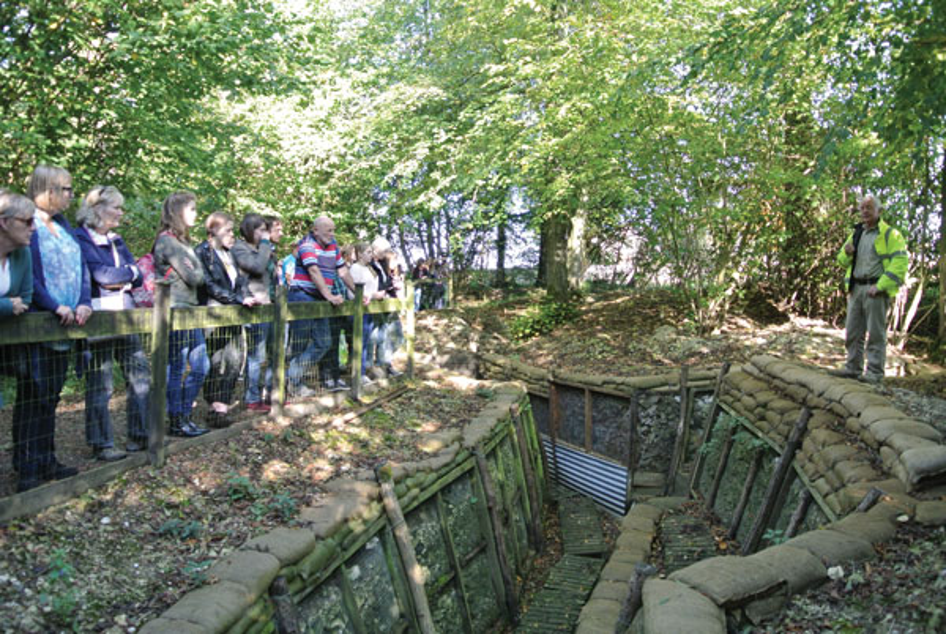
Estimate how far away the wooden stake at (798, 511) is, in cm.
489.5
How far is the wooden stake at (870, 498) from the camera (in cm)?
401.6
